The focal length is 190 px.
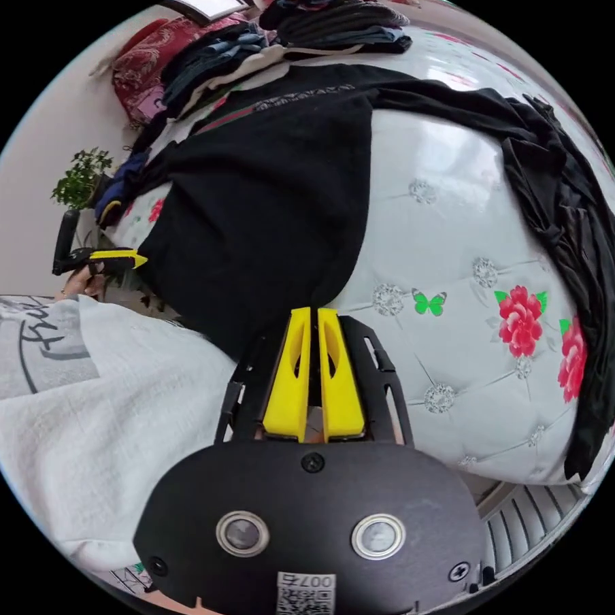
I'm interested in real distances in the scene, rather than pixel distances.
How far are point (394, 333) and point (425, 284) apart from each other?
0.065 m

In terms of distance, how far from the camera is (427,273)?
187mm

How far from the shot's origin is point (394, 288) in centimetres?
19.9

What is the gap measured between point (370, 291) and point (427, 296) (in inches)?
2.57

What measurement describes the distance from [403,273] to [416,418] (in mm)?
165

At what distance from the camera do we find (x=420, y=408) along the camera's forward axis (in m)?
0.174

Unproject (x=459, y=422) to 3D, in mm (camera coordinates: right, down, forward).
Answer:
(179, 131, 155)

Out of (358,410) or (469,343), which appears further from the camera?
(469,343)

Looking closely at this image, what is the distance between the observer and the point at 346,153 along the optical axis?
0.705ft

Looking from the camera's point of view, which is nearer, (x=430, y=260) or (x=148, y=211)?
(x=430, y=260)

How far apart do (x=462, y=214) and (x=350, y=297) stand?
0.179m

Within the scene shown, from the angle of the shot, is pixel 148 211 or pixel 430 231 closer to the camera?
pixel 430 231

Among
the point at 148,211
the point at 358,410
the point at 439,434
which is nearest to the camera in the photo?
the point at 358,410

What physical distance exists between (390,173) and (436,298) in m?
0.171

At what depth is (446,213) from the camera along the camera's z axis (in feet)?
0.587

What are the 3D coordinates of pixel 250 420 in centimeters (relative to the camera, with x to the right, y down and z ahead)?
(-2.0, 4.0, 5.9)

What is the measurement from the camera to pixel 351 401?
0.065 meters

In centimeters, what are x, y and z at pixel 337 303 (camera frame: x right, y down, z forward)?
(3.5, -0.5, 22.0)

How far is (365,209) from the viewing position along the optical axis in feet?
0.688

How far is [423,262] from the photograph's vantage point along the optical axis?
0.189 metres

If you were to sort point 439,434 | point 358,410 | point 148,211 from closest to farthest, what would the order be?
point 358,410
point 439,434
point 148,211

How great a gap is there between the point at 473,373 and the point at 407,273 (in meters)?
0.140

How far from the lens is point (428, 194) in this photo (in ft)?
0.609
